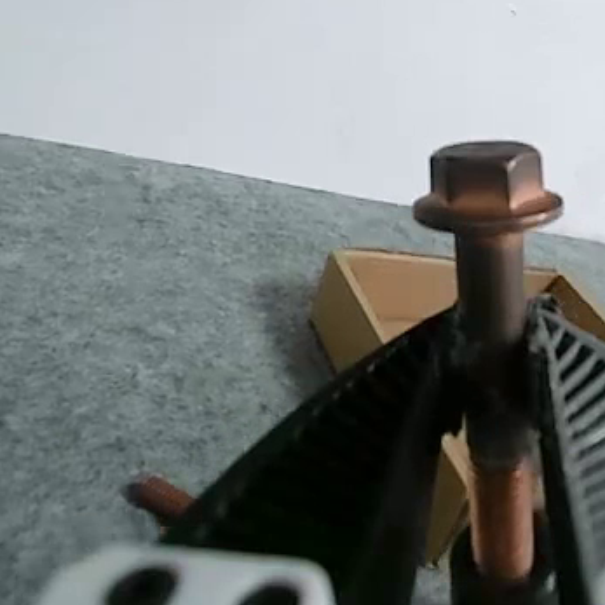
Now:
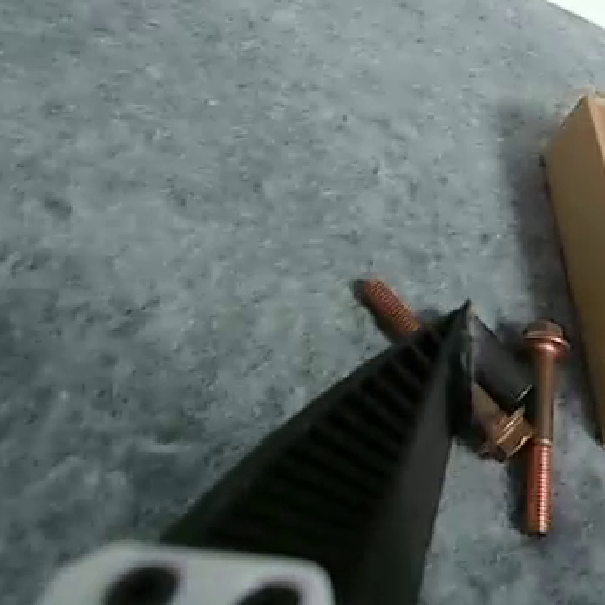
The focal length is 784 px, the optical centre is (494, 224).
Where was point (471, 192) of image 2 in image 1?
[241, 369]
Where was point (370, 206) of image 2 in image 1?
[133, 410]
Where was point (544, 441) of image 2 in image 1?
hidden
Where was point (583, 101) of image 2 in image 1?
[330, 258]
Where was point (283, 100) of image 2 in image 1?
[19, 334]
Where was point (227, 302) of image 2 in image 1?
out of view
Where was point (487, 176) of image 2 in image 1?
[256, 351]
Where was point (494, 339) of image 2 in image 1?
hidden
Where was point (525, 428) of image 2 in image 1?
hidden
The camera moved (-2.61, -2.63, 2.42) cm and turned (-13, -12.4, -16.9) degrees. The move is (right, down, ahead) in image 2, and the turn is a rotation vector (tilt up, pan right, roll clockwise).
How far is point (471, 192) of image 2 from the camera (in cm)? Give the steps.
In image 1: (241, 369)
Lens distortion: small
Without the rotation = (241, 369) rotated by (13, 12.4, 16.9) degrees = (414, 138)
Parallax in x = 414 - 471 = -57 px
Pixels from centre = 414 - 494 = -80 px
Depth = (focal length · move right - pixels from centre · move ahead) / parallax = (784 · (-2.61) - (-80) · 2.42) / (-57) = (-2046.24 - (-193.6)) / (-57) = -1852.64 / (-57) = 32.5 cm
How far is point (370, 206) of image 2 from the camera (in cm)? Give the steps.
In image 1: (133, 410)
Lens distortion: small
Without the rotation = (133, 410) rotated by (13, 12.4, 16.9) degrees = (315, 145)
Parallax in y = 145 - 206 = -61 px
Pixels from centre = 145 - 224 = -79 px
Depth = (focal length · move down - pixels from centre · move ahead) / parallax = (784 · (-2.63) - (-79) · 2.42) / (-61) = (-2061.92 - (-191.18)) / (-61) = -1870.74 / (-61) = 30.7 cm
